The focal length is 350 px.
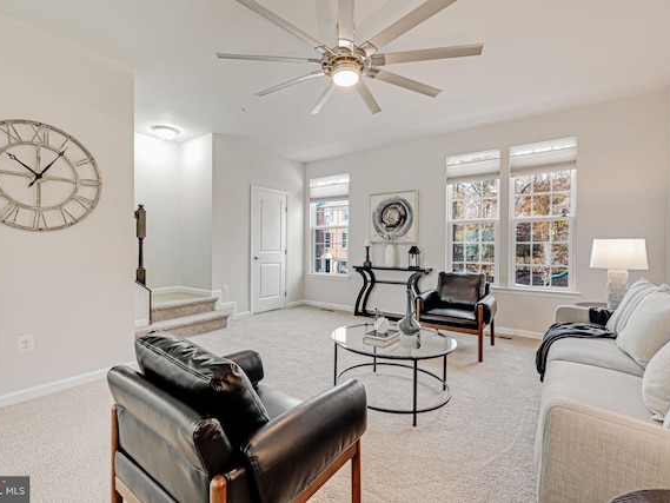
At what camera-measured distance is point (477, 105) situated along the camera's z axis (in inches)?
156

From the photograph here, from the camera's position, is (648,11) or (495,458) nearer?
(495,458)

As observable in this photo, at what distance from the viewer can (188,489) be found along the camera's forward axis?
1.03 meters

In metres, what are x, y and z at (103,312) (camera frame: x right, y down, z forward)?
(-2.07, 0.55, 3.03)

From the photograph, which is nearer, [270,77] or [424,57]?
[424,57]

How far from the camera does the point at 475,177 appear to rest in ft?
15.8

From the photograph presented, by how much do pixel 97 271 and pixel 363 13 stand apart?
9.75 ft

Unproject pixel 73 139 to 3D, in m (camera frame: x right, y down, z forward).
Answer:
(-2.17, -0.93, 2.82)

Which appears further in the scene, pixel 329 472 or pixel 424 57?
pixel 424 57

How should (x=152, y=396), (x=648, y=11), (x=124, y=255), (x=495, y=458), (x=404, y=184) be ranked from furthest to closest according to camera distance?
(x=404, y=184) → (x=124, y=255) → (x=648, y=11) → (x=495, y=458) → (x=152, y=396)

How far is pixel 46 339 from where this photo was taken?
2.68 m

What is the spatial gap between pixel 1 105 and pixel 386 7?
2796mm

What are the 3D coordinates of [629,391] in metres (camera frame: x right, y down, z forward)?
(1.43, 0.68, 1.73)

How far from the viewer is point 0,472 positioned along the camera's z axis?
1.74m

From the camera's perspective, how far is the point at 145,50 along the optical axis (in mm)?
2826

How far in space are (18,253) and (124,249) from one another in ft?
2.51

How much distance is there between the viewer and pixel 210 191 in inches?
199

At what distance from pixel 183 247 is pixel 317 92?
3.33m

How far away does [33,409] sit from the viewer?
241 cm

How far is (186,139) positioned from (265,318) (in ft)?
9.94

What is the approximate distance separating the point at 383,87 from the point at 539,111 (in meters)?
2.03

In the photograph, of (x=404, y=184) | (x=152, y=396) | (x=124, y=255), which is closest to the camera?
(x=152, y=396)

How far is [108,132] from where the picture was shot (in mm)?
3048
